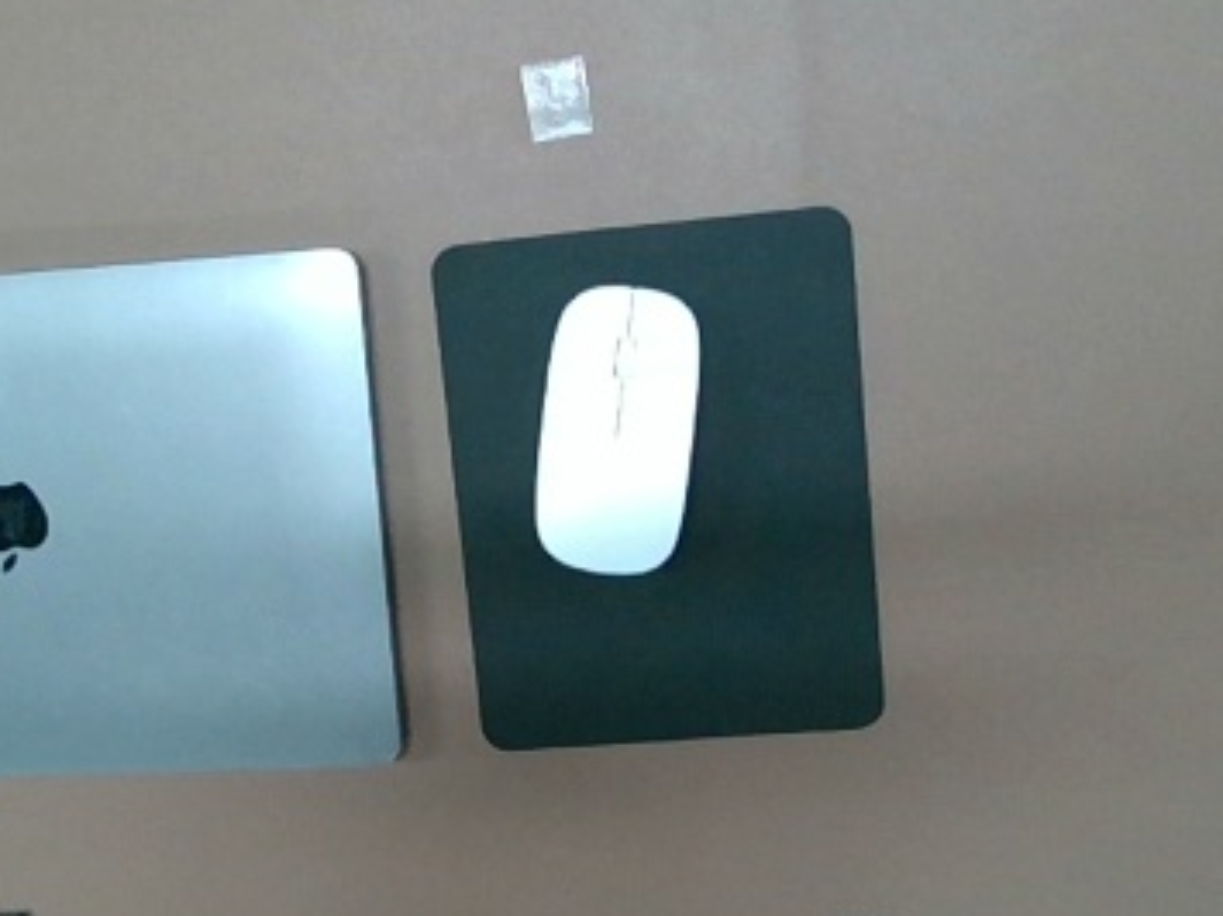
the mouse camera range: 20.0 inches
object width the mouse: 2.3 inches
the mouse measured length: 4.4 inches
